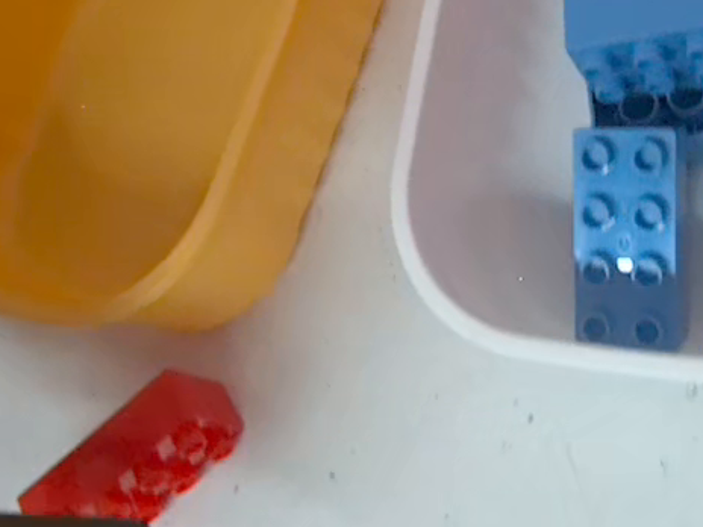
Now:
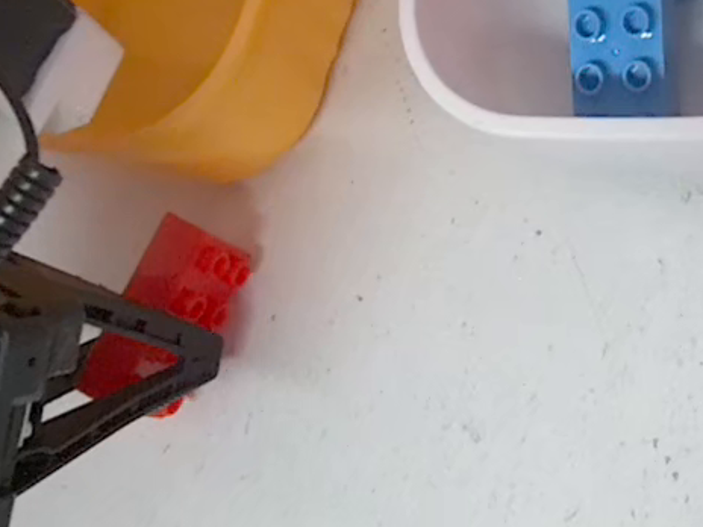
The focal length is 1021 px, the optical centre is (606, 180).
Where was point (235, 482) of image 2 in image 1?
out of view
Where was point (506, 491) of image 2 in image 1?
out of view
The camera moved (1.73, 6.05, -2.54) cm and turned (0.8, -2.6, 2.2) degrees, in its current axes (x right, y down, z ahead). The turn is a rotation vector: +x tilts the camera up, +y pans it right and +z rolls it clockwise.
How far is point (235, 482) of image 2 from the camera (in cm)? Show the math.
In image 1: out of view, so can't triangulate
Depth by eye ≈ 36.2 cm
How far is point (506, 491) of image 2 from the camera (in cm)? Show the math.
In image 1: out of view, so can't triangulate
Depth by eye ≈ 33.0 cm
